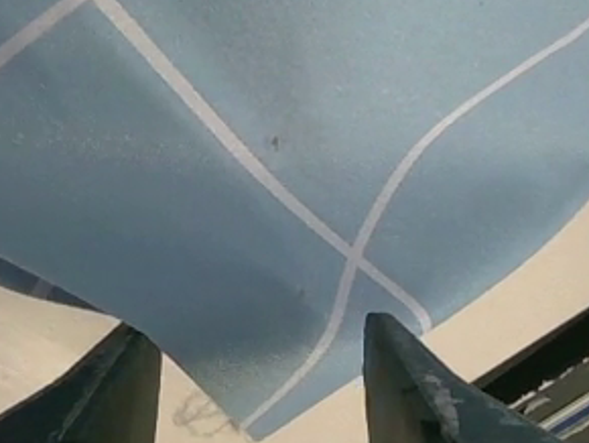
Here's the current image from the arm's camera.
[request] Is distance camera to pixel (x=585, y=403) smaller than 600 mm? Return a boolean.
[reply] True
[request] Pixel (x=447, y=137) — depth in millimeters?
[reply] 188 mm.
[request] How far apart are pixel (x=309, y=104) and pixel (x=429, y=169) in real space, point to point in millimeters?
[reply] 46 mm.
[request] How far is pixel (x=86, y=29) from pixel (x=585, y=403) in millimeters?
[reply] 332 mm.
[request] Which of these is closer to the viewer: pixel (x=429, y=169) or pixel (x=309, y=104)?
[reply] Pixel (x=309, y=104).
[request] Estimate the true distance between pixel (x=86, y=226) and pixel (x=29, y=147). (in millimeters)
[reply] 25 mm.
